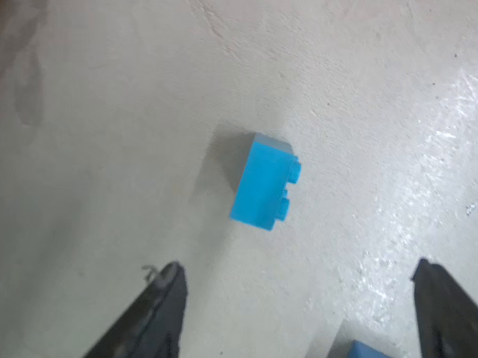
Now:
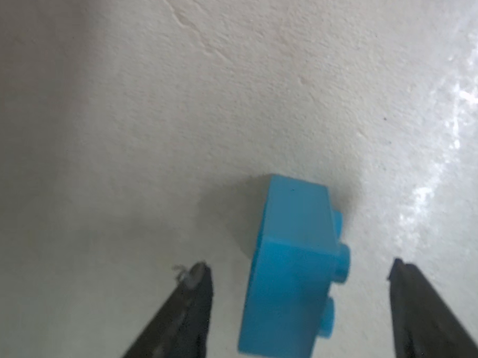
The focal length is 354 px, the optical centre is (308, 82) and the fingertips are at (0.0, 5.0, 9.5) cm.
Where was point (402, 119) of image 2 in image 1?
[338, 105]
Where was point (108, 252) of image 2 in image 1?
[138, 179]
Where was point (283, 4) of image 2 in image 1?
[274, 30]
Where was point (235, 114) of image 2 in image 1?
[237, 91]
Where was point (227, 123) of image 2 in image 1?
[232, 96]
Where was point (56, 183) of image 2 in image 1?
[115, 126]
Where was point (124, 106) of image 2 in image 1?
[170, 79]
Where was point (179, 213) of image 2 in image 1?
[192, 154]
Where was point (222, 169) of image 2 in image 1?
[225, 126]
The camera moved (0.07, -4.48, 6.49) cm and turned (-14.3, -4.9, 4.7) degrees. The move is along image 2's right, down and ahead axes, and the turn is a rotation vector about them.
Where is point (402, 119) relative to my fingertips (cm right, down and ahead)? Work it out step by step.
Match in image 1: (338, 105)
Lens distortion: small
Corrected for the turn = (338, 105) rotated by (14.3, 4.9, -4.7) degrees = (368, 12)
Shift in y = 12 − 119 = -107 px
Pixels from centre = 12 − 82 = -70 px
Depth = (focal length × move down − pixels from centre × move ahead) ÷ shift = (354 × (-4.48) − (-70) × 6.49) ÷ (-107) = (-1585.92 − (-454.3)) ÷ (-107) = -1131.62 ÷ (-107) = 10.6 cm
Right of the camera = (x − centre x) × depth ÷ focal length = (402 − 308) × 10.6 ÷ 354 = 2.8 cm
Down from the camera = (y − centre y) × depth ÷ focal length = (119 − 82) × 10.6 ÷ 354 = 1.1 cm
Offset = (right, down, depth) − fingertips = (2.8, 1.1, 10.6) − (0.0, 5.0, 9.5) = (2.8, -3.9, 1.1) cm
Between the fingers? no
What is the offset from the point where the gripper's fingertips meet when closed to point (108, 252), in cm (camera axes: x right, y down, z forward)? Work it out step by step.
Match in image 1: (138, 179)
Lens distortion: small
Corrected for the turn = (138, 179) rotated by (14.3, 4.9, -4.7) degrees = (184, 98)
Shift in y = 98 − 252 = -154 px
Pixels from centre = 98 − 82 = 16 px
Depth = (focal length × move down − pixels from centre × move ahead) ÷ shift = (354 × (-4.48) − 16 × 6.49) ÷ (-154) = (-1585.92 − 103.84) ÷ (-154) = -1689.76 ÷ (-154) = 11.0 cm
Right of the camera ≈ -6.2 cm
Down from the camera ≈ 5.0 cm
Offset = (right, down, depth) − fingertips = (-6.2, 5.0, 11.0) − (0.0, 5.0, 9.5) = (-6.2, 0.0, 1.5) cm
Between the fingers? no
